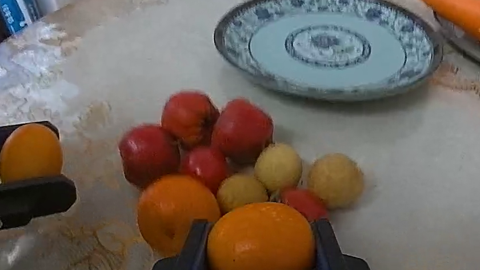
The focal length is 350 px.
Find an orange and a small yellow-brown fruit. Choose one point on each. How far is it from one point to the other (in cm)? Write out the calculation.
Orange: at (260, 245), depth ≈ 9.9 cm
Small yellow-brown fruit: at (334, 178), depth ≈ 15.2 cm
Difference across the image ≈ 3.4 cm
Depth difference = 15.2 - 9.9 = 5.3 cm
Distance = √(difference across the image² + depth difference²) = √(3.4² + 5.3²) = 6.3 cm
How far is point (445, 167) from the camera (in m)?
0.181
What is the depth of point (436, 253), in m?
0.144
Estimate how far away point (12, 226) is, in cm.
11.2
